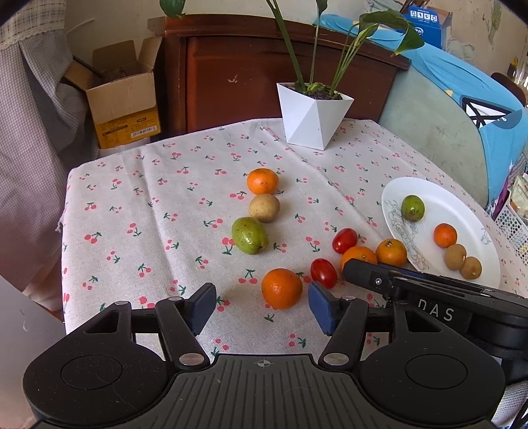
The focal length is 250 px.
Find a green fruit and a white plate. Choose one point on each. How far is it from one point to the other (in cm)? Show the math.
Green fruit: pixel (248, 233), depth ≈ 19.2 cm
White plate: pixel (444, 207), depth ≈ 29.3 cm
Offset in the image plane ≈ 27.9 cm
Depth offset = 29.3 - 19.2 = 10.1 cm
Distance = √(offset in the image plane² + depth offset²) = √(27.9² + 10.1²) = 29.7 cm
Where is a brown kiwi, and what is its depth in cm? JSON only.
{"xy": [455, 253], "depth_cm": 20.5}
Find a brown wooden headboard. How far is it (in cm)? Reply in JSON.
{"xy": [222, 66], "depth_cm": 27.5}
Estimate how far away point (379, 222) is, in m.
0.26
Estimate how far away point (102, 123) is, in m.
0.35
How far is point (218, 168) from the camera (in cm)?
28.3
